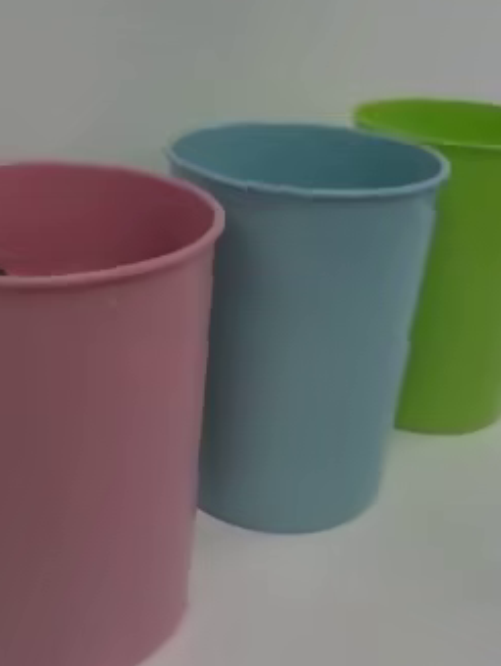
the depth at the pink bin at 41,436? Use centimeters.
32.2 centimeters.
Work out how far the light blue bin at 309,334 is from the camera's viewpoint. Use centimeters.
44.6 centimeters.
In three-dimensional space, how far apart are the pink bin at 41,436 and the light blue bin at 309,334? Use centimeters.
17.5 centimeters.
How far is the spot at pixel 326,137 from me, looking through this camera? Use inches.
21.1 inches.
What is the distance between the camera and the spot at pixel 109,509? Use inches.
13.9 inches.
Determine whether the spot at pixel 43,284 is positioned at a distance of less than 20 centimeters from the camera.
No.
